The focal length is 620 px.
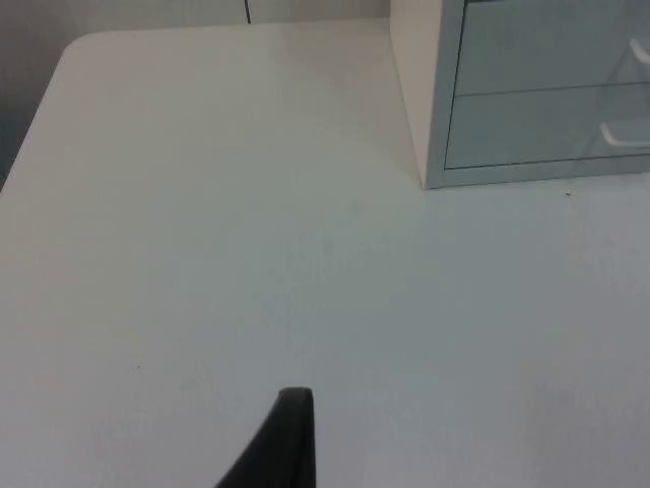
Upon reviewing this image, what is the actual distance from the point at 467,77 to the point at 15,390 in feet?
1.302

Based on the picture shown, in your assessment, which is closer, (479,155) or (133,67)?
(479,155)

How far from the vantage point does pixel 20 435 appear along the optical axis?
0.420 meters

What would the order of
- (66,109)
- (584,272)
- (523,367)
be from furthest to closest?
(66,109), (584,272), (523,367)

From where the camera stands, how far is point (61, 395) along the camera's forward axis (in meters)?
0.438

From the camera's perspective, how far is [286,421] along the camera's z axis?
0.333ft

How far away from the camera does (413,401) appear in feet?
1.392

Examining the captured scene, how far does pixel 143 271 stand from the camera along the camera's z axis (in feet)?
1.668

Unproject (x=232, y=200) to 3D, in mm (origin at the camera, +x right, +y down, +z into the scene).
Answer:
(-87, -49, 558)

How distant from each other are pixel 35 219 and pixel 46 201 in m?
0.022

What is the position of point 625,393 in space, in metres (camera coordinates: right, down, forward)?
(0.198, 0.093, 0.421)

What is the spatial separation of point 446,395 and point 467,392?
0.048 feet

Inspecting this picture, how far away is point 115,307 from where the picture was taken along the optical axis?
487mm

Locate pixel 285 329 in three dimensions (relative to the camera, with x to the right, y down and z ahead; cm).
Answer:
(-3.2, 5.6, 46.6)

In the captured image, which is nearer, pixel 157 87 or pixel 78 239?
pixel 78 239

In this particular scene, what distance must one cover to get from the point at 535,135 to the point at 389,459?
0.945ft

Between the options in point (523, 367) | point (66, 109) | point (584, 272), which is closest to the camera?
point (523, 367)

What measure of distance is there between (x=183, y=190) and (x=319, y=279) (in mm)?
164

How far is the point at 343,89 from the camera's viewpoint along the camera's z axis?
25.89 inches

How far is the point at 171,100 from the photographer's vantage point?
0.659 meters

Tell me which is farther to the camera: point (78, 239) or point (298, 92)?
point (298, 92)

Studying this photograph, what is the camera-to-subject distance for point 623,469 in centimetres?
38.9

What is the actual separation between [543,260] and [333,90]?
0.291 metres
